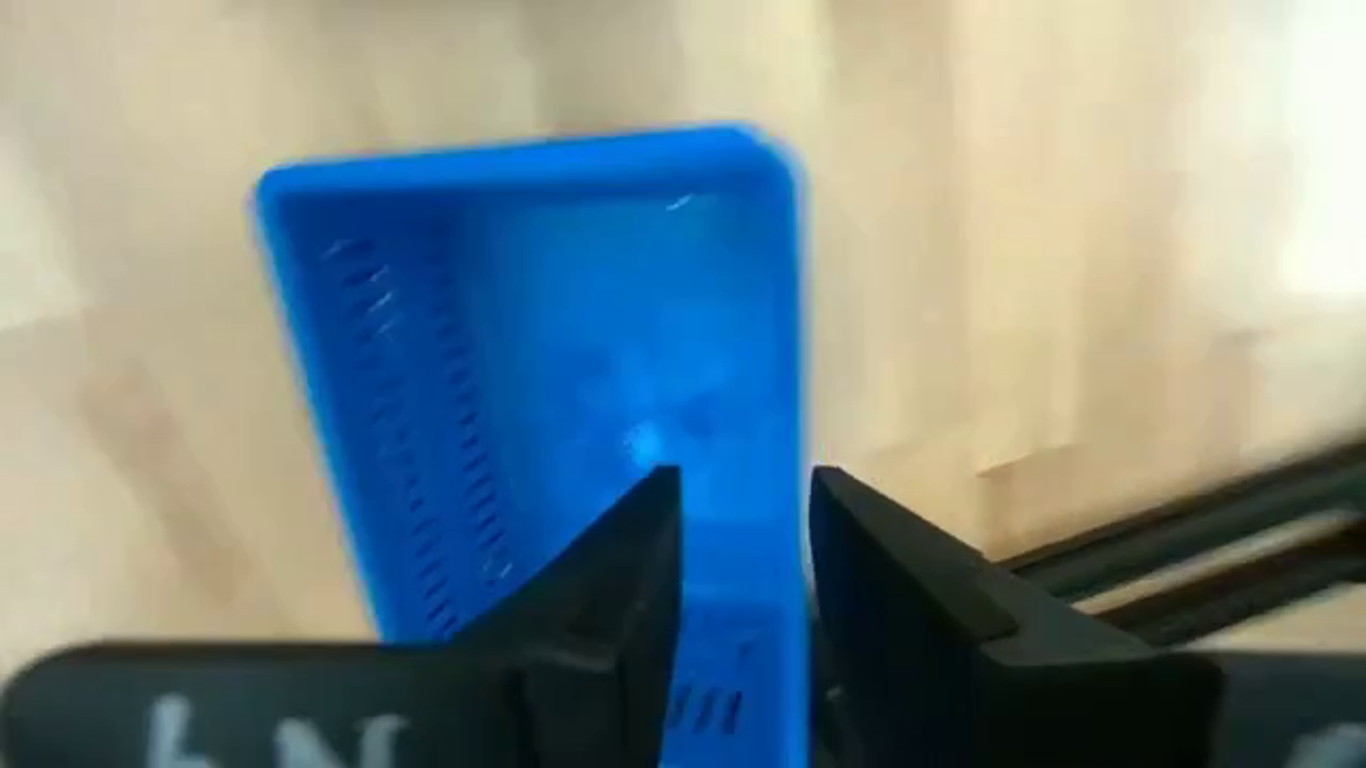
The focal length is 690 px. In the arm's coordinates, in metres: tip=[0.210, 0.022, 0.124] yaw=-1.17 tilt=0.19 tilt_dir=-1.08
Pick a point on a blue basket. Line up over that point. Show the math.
Blue basket: pixel (538, 289)
Where the gripper would land: (648, 321)
Gap right in the picture ~ -0.034 m
Gap up in the picture ~ 0.010 m
Picture right, in the arm's axes = (cos(yaw), sin(yaw)) = (cos(-1.17), sin(-1.17)) = (0.390, -0.921)
Picture up, in the arm's axes = (-sin(yaw), cos(yaw)) = (0.921, 0.390)
Move = gap right * picture right + gap up * picture up = -0.034 * (0.390, -0.921) + 0.010 * (0.921, 0.390) = (-0.004, 0.035) m
Goal = tip + move = (0.210, 0.022) + (-0.004, 0.035) = (0.206, 0.057) m
Length of the move = sqrt((-0.004)**2 + 0.035**2) = 0.035 m
Already lined up (within 0.02 m)? 0.035 >= 0.02, so no
